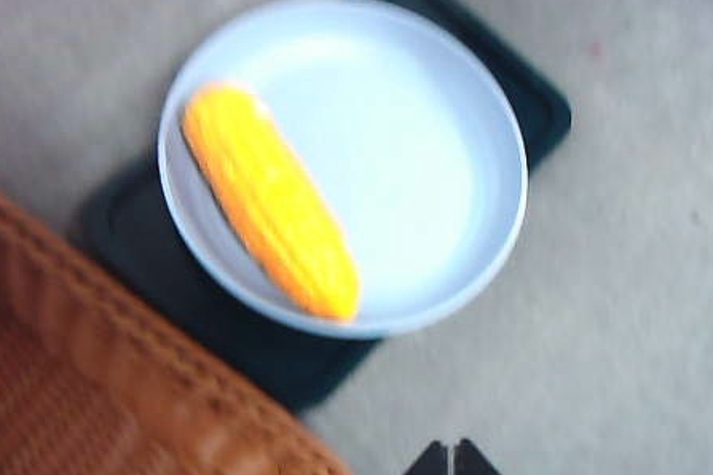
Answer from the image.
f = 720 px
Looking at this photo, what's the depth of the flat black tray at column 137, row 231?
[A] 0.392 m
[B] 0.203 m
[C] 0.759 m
[A] 0.392 m
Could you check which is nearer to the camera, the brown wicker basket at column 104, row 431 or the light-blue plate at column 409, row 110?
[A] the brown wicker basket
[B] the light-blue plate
[A] the brown wicker basket
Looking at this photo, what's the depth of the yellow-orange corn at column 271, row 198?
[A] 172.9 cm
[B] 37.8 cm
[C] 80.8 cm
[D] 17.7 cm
[B] 37.8 cm
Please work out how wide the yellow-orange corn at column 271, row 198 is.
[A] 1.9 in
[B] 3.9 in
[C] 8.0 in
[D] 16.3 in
[A] 1.9 in
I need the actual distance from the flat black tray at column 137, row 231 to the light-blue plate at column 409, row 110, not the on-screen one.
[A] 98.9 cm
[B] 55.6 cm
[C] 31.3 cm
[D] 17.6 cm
[D] 17.6 cm
